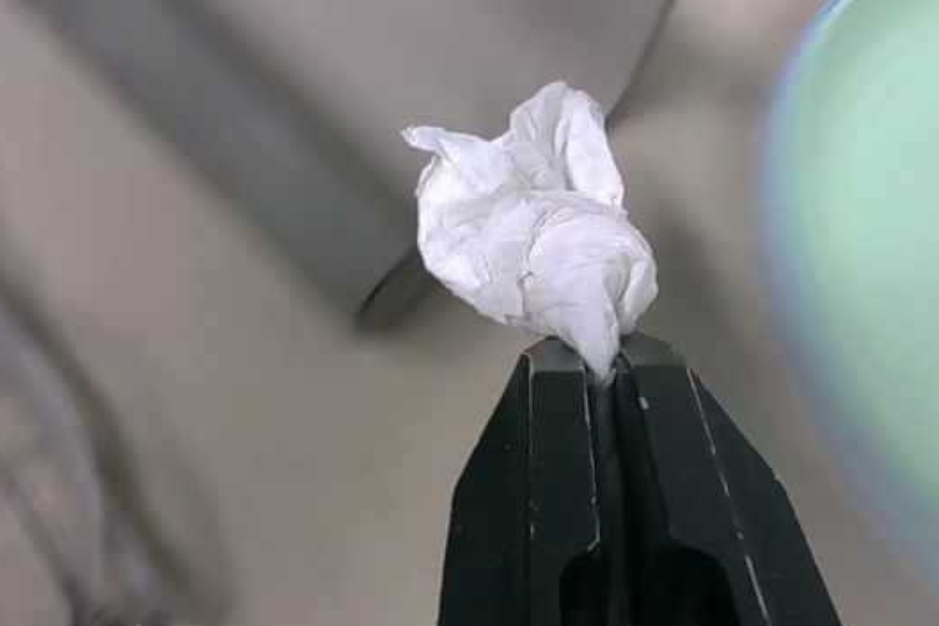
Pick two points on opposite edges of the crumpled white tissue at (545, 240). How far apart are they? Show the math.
True size ≈ 3.0 cm
Edge pixels: (434, 276), (627, 215)
Size in the image = √((627 − 434)² + (276 − 215)²) = 202 px
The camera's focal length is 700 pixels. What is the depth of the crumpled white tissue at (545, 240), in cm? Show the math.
Distance from the camera = focal length × true size ÷ size in the image = 700 × 3.0 ÷ 202 = 10.4 cm
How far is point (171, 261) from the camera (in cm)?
15.8
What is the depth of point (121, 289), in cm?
15.6
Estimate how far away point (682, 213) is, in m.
0.175
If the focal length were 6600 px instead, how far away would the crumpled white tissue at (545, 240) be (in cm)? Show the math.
Distance from the camera = focal length × true size ÷ size in the image = 6600 × 3.0 ÷ 202 = 98.0 cm
